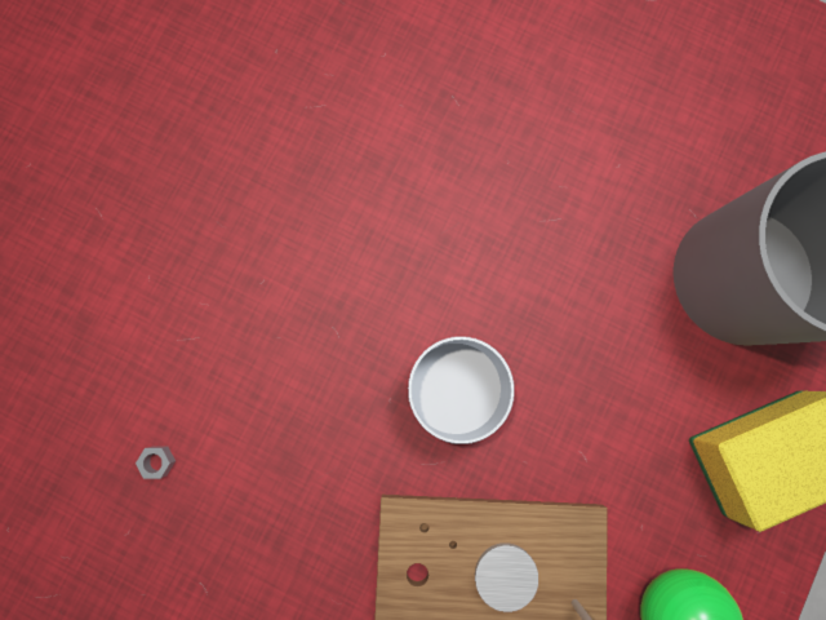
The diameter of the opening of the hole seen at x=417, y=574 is 0.015m.
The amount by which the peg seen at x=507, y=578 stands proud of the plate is 0.006m.
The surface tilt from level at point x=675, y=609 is 51°.
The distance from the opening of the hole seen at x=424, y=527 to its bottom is 0.008m.
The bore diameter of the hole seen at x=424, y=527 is 0.006m.
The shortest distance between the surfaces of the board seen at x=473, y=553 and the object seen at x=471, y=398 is 0.041m.
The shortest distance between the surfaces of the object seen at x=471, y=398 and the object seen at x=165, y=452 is 0.163m.
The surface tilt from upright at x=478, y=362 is 89°.
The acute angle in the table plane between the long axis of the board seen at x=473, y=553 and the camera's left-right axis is 3°.
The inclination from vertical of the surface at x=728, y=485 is 1°.
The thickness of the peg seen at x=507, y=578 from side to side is 0.040m.
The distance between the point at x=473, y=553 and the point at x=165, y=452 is 0.212m.
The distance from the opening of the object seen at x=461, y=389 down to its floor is 0.041m.
